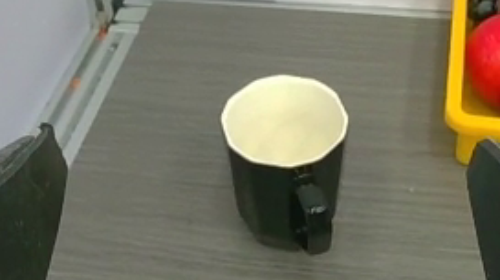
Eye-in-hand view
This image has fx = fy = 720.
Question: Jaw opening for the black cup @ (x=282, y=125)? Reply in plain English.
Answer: To grasp the black cup @ (x=282, y=125), the gripper must open about 0.072m.

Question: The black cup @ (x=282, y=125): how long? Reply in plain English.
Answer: A ruler laid along the black cup @ (x=282, y=125) would read about 0.120m.

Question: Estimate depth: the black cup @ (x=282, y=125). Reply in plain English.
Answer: The distance between the lens and the black cup @ (x=282, y=125) is 0.509m.

